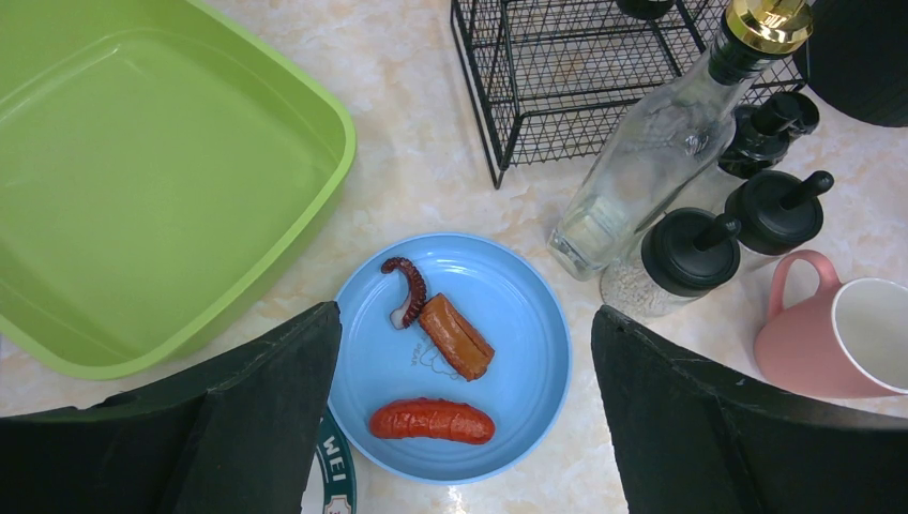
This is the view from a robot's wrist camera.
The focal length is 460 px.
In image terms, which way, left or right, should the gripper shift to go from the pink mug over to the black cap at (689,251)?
left
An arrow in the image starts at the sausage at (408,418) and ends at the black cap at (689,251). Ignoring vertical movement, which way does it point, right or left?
right
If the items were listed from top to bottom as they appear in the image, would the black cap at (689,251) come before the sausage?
yes
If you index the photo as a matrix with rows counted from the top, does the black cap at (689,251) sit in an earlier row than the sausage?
yes
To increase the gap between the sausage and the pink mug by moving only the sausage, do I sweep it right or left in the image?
left
